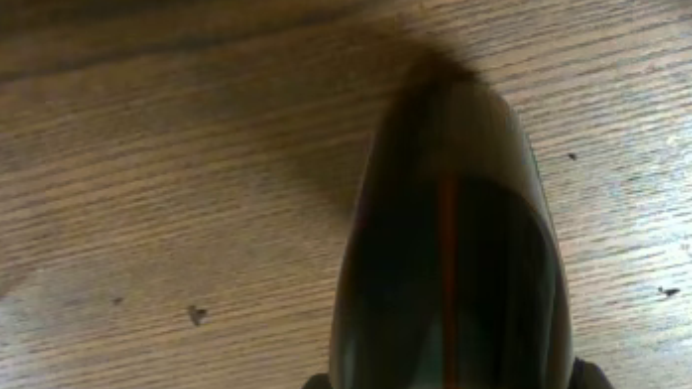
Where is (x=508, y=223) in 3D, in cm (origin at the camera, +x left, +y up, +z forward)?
(-2.4, -0.4, 9.3)

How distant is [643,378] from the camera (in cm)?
16.9

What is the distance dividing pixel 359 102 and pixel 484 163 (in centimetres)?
4.3

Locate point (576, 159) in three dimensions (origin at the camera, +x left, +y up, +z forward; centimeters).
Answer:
(-5.2, 0.8, 14.1)

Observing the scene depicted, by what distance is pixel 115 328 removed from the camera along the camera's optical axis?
17.0cm

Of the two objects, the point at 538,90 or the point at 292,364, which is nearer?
the point at 538,90

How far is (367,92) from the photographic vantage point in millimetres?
137

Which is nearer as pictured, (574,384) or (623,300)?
(574,384)

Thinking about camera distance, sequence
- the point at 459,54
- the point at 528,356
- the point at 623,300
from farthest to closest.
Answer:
the point at 623,300
the point at 459,54
the point at 528,356

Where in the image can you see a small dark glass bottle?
[457,302]

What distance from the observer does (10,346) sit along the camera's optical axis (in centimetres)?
17.5

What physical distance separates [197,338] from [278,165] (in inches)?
2.14

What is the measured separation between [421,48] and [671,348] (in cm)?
10.5

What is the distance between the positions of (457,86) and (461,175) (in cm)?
3.9

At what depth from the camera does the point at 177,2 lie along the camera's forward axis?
0.132 metres

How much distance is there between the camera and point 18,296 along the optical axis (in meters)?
0.168

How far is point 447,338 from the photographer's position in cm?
7.8

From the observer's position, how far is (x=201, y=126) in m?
0.143
